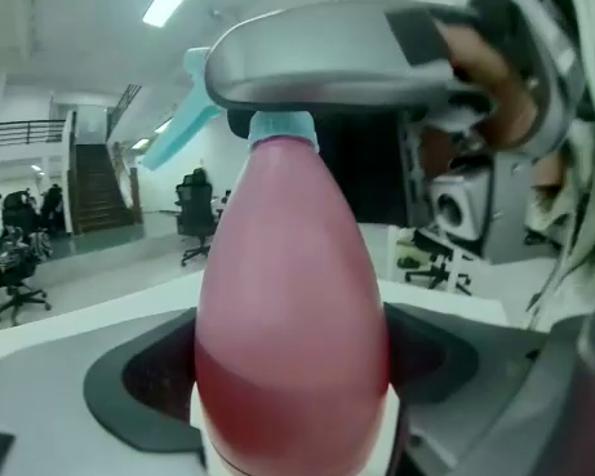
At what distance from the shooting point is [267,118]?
0.241 feet

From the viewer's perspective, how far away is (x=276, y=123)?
7.3 centimetres

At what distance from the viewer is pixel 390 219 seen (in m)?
0.09

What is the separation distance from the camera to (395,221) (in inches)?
3.59

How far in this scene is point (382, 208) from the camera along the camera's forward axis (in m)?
0.10

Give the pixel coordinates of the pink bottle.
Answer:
(291,323)

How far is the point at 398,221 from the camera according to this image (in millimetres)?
90
